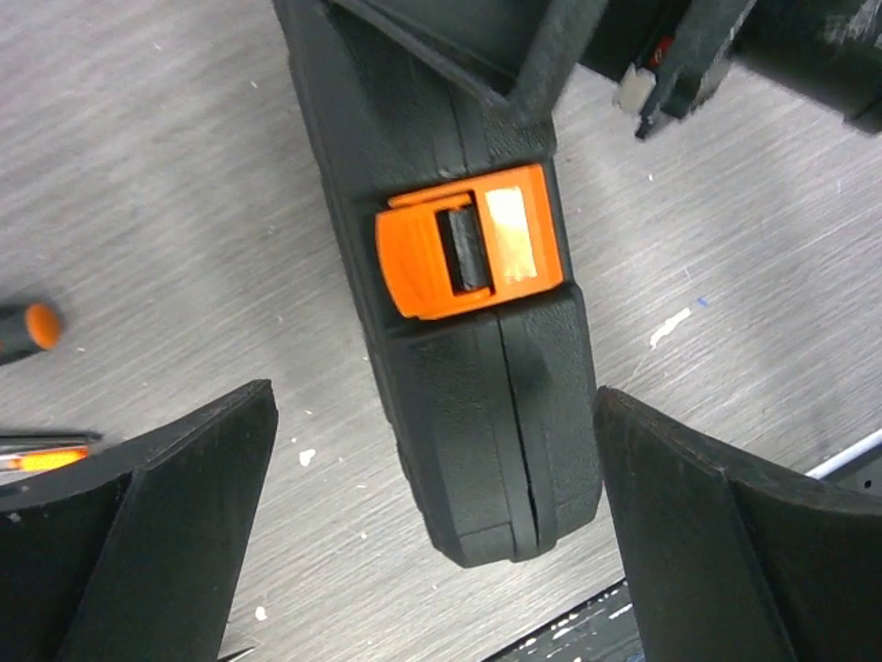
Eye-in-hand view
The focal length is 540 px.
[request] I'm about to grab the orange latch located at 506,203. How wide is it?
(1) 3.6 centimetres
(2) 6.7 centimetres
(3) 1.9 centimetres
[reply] (1)
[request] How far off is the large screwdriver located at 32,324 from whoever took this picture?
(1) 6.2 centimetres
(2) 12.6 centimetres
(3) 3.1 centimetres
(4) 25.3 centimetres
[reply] (4)
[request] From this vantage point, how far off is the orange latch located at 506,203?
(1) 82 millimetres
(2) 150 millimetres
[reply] (2)
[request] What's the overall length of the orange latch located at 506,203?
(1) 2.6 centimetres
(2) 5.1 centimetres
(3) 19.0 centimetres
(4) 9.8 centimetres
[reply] (2)
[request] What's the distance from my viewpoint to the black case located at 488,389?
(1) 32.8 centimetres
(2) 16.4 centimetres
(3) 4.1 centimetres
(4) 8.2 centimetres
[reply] (2)
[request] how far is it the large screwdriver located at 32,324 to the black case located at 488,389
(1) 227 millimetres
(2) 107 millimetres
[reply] (1)
